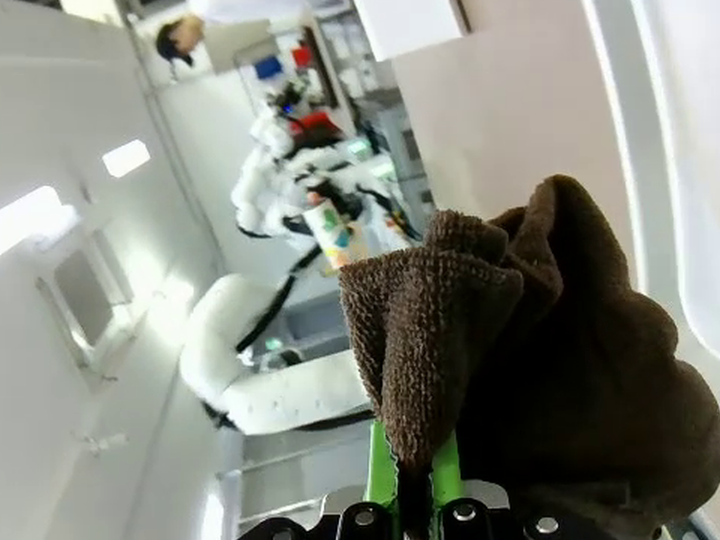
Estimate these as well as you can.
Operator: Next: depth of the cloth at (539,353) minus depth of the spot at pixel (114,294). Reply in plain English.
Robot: -10.6 ft.
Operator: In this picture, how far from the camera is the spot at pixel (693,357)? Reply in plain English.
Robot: It's 1.0 ft away.
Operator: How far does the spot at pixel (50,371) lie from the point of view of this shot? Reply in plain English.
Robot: About 7.8 ft.
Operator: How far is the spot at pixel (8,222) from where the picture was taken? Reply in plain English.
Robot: I'd estimate 7.9 ft.
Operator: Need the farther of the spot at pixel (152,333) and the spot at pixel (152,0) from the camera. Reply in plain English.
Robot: The spot at pixel (152,0), I'd say.
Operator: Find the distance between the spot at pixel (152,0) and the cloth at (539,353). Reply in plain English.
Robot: I'd say 22.3 ft.
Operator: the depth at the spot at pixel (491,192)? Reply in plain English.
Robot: The depth is 2.3 ft.
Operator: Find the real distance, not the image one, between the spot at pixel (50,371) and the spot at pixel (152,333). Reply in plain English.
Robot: They're about 4.6 ft apart.
